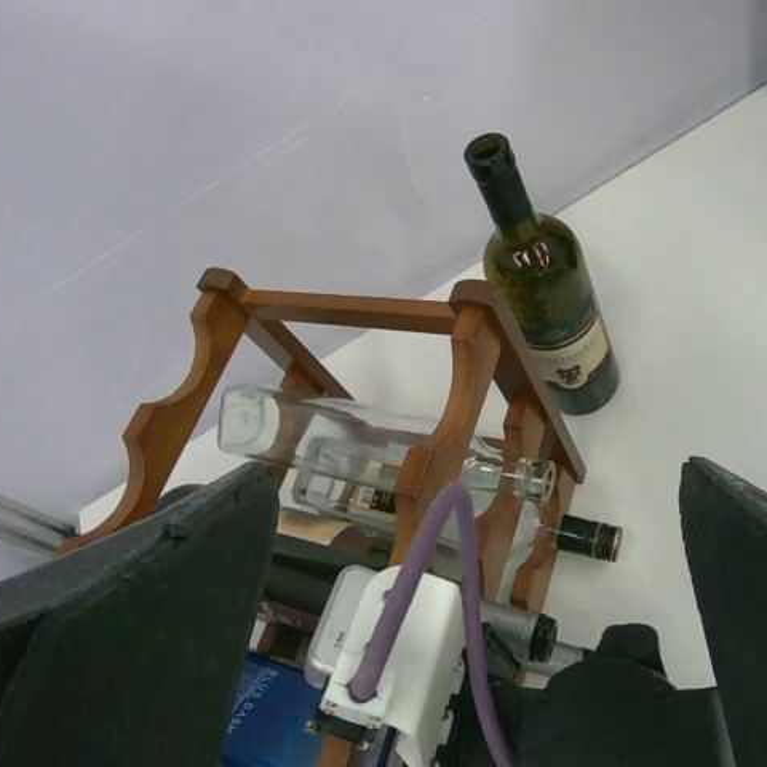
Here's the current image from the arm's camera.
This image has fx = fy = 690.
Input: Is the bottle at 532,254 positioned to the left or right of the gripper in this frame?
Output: right
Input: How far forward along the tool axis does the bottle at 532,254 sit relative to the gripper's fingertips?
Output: approx. 301mm
